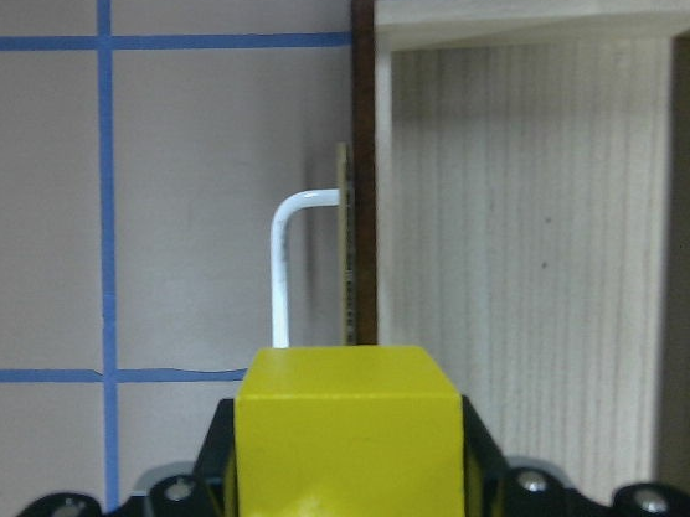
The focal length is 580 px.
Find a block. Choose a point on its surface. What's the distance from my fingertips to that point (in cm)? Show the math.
Where the fingertips would meet: at (340, 427), depth ≈ 16.0 cm
Block: at (349, 430), depth ≈ 12.5 cm
Ahead = object depth − fingertip depth = 12.5 − 16.0 = -3.5 cm
Right of the fingertips ≈ -0.1 cm
Down from the fingertips ≈ -1.2 cm
Total distance = √(ahead² + right² + down²) = √((-3.5)² + (-0.1)² + (-1.2)²) = 3.7 cm
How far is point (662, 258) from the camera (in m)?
0.29
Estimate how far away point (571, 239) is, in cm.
29.0
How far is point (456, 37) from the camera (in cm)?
26.2
